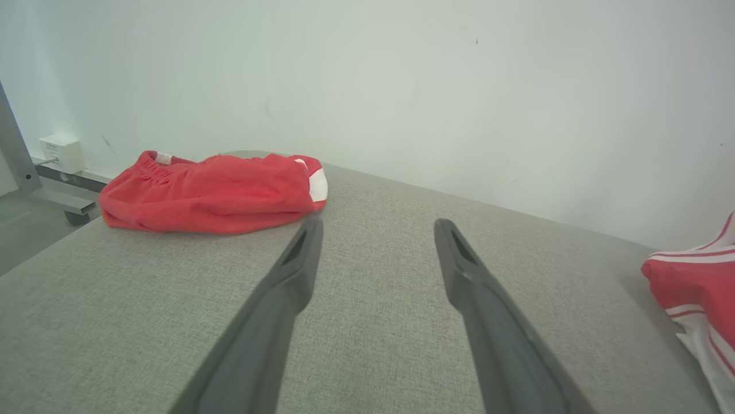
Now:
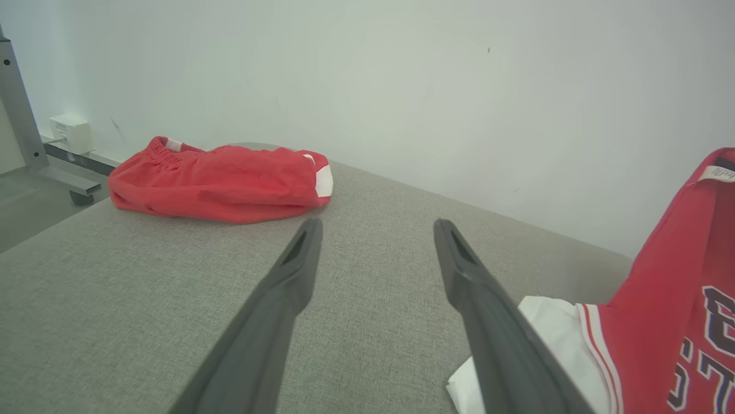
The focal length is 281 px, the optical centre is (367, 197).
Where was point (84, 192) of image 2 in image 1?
[79, 211]
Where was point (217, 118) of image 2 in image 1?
[209, 128]
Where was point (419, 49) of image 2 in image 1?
[407, 46]
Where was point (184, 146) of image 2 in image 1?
[174, 159]
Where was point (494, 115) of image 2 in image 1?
[486, 107]
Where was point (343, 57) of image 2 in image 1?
[331, 59]
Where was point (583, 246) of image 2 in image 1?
[584, 233]
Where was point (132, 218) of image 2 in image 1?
[125, 236]
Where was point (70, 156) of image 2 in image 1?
[63, 176]
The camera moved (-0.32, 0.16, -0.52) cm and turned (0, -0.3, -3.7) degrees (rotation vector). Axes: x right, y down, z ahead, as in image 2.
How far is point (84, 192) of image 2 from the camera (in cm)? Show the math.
In image 1: (79, 211)
Lens distortion: too large to triangulate
Depth by eye ≈ 69.1 cm
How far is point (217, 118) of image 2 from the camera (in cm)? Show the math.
In image 1: (209, 128)
Lens distortion: small
Without the rotation = (209, 128) rotated by (0, 0.3, 3.7) degrees = (216, 118)
Shift in x = 216 - 217 = -1 px, too small to triangulate
Depth by eye ≈ 69.5 cm
